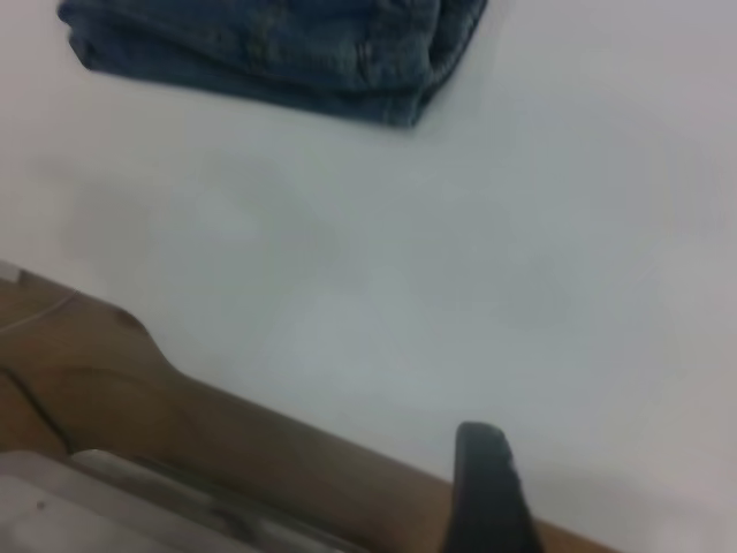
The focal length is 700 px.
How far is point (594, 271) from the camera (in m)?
0.441
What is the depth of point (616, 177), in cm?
45.1
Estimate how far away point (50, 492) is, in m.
0.755
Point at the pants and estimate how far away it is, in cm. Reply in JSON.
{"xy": [289, 52], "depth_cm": 45.1}
